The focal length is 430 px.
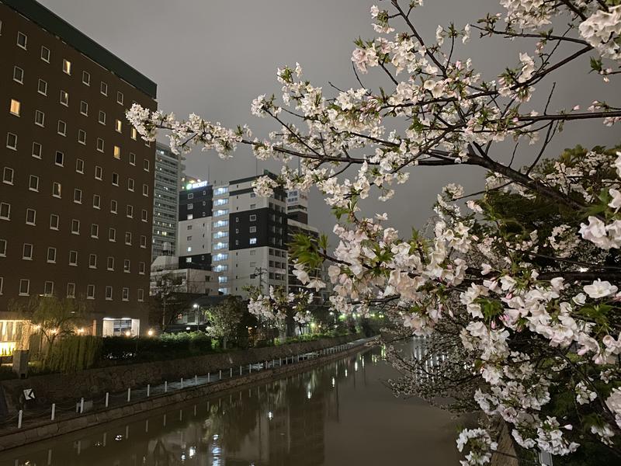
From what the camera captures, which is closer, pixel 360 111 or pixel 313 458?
pixel 360 111

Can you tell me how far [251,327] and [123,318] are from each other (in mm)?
11306

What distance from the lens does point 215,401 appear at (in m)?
23.2

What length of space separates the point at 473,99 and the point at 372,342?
552 inches

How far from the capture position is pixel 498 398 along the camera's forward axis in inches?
188

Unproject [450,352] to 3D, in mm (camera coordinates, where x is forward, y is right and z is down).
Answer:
(12430, 4024, 3422)

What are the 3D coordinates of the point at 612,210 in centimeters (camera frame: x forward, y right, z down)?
(183, 127, -10)

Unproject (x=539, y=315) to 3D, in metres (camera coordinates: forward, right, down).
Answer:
(2.11, 1.11, 0.40)

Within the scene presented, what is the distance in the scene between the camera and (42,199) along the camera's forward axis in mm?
25500

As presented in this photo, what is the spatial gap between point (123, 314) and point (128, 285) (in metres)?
2.08

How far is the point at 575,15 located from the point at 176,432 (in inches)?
703

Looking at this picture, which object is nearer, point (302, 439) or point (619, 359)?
point (619, 359)

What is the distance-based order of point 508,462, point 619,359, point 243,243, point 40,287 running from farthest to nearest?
point 243,243
point 40,287
point 508,462
point 619,359

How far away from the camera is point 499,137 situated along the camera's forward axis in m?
3.20

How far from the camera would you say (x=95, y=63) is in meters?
30.5

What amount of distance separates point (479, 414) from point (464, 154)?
614 inches

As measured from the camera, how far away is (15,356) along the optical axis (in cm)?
1755

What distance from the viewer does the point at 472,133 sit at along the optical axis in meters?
3.04

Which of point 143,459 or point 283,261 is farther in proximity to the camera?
point 283,261

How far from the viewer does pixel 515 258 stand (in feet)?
8.18

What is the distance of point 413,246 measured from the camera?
2338 millimetres

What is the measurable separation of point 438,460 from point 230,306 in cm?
2314

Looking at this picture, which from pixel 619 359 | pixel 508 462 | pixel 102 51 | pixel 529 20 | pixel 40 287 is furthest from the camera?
pixel 102 51
